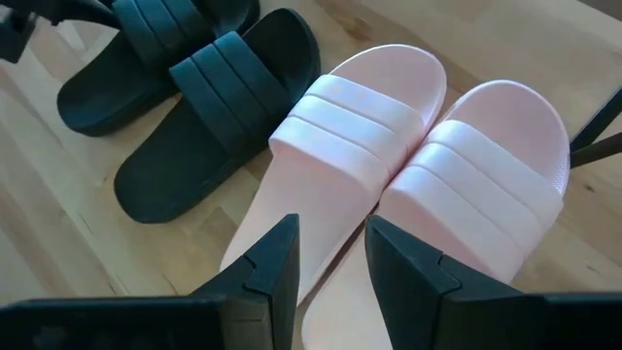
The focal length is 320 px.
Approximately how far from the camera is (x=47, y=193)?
36.2 cm

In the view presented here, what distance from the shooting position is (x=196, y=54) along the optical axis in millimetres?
268

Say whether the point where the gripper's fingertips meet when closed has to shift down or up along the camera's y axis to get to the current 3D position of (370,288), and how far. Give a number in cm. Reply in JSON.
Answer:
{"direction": "down", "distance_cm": 6.7}

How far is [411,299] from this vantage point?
7.2 cm

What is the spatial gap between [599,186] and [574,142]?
35 millimetres

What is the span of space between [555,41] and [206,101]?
0.930ft

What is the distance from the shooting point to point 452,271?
68 mm

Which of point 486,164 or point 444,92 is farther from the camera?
point 444,92

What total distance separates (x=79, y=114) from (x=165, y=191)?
0.491ft

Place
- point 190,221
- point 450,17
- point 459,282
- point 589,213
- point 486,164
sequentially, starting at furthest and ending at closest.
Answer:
point 190,221
point 450,17
point 589,213
point 486,164
point 459,282

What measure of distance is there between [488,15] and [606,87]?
0.104m

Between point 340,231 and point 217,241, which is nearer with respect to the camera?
point 340,231

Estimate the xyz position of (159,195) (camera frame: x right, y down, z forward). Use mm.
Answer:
(-138, 19, 291)

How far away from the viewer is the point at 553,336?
3.7cm

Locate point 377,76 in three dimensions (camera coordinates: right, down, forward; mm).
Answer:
(55, -81, 257)

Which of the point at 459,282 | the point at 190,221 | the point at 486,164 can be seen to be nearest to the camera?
the point at 459,282

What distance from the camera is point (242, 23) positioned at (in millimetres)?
312

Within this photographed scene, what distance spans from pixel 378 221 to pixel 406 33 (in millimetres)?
238

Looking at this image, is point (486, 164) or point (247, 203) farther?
point (247, 203)

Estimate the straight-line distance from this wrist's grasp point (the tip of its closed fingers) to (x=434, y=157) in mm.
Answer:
124

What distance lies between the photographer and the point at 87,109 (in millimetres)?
338

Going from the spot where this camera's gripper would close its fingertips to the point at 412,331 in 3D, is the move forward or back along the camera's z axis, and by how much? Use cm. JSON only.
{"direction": "back", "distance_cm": 3.7}

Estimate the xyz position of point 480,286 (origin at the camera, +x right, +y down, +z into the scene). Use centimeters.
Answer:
(3.4, 2.2, 6.2)

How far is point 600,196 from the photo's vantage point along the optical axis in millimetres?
227

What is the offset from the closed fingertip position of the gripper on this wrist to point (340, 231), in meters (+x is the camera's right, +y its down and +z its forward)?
(0.013, 0.025, 0.135)

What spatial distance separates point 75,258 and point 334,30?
0.360 metres

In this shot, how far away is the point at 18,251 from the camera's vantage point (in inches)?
14.18
